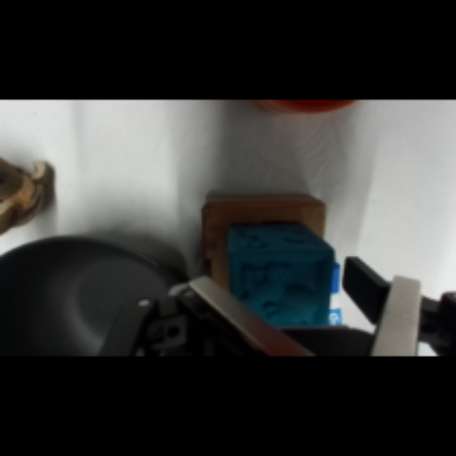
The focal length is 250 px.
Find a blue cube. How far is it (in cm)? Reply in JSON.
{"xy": [281, 273], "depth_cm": 13.5}
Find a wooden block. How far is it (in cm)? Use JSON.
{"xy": [220, 214], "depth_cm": 17.3}
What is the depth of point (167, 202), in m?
0.208
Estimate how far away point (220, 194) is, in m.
0.206
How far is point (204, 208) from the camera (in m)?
0.174
